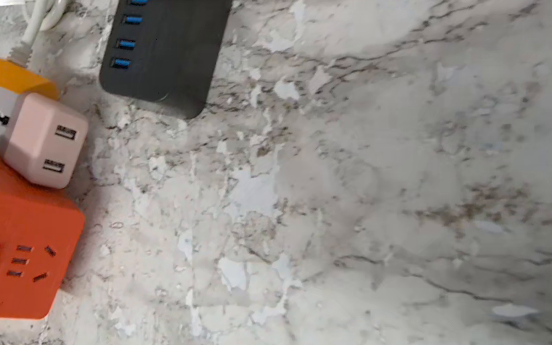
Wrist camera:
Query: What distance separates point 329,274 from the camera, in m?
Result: about 0.199 metres
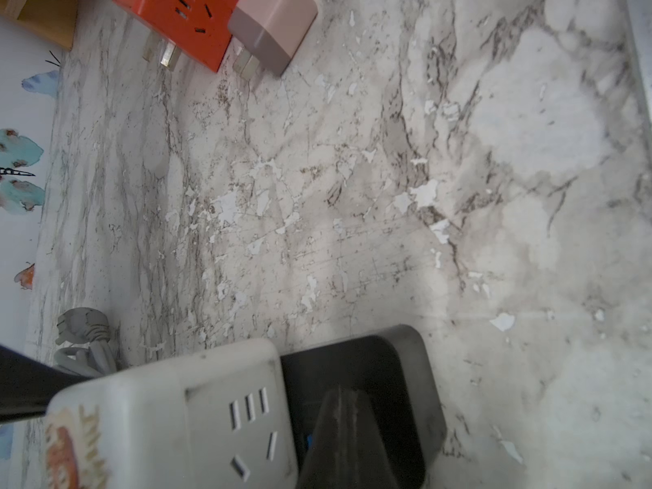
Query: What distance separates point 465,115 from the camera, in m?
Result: about 0.122 metres
